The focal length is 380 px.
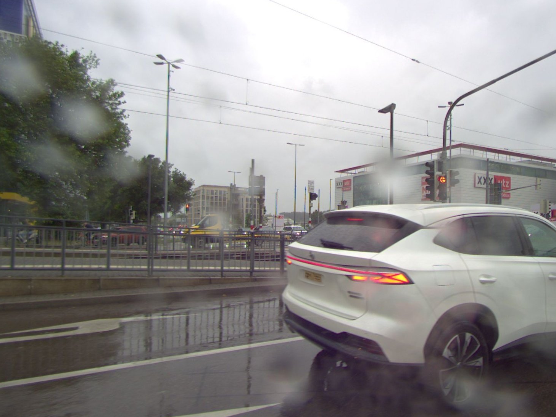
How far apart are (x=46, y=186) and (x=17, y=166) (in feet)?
9.47

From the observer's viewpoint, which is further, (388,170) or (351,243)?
(388,170)

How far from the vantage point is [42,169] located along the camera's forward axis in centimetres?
3117

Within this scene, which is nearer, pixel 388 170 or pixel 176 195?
pixel 388 170

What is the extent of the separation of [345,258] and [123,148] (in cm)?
3513

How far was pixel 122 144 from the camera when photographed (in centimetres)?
3437

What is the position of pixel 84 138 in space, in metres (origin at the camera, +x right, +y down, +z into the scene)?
(-15.97, -5.56, 32.74)

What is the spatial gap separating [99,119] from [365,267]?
3568 centimetres

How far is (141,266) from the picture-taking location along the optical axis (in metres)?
8.56

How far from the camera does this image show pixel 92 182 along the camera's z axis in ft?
110

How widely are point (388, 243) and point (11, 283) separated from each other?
6324 mm

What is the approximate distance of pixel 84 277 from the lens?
6876mm

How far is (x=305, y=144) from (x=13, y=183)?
84.9 ft

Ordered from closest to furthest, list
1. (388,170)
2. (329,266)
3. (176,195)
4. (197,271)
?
(329,266)
(197,271)
(388,170)
(176,195)

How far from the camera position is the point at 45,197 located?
33349 mm

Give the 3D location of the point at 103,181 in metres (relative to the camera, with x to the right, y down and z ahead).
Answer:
(-14.93, -2.20, 33.93)

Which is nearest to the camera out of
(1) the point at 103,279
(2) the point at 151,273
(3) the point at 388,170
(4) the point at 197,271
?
(1) the point at 103,279

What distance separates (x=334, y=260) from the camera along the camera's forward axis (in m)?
2.96

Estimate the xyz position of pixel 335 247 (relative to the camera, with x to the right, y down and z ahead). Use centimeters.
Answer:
(47, 31, 302)

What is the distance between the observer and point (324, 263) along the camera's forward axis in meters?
3.09

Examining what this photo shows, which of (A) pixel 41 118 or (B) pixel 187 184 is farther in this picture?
(B) pixel 187 184

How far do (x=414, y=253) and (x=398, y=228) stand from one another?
0.23m

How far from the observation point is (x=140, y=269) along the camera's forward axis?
24.5 feet
